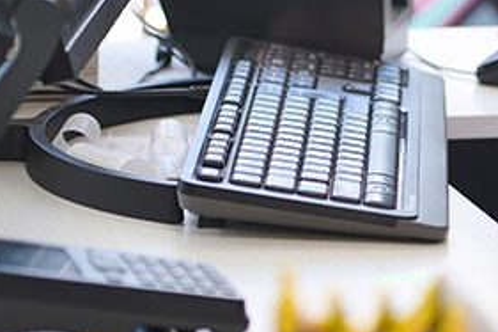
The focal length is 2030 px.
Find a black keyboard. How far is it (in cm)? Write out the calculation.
Location: (321, 144)
Opposite edges: (197, 130), (445, 162)
Size in the image = √((445 - 197)² + (162 - 130)²) = 250 px
Actual size ≈ 14.3 cm
Distance = focal length · actual size / size in the image = 2030 · 14.3 / 250 = 116.1 cm
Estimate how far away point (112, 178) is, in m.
1.126
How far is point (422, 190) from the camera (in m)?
1.133
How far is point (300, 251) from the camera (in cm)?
109.0
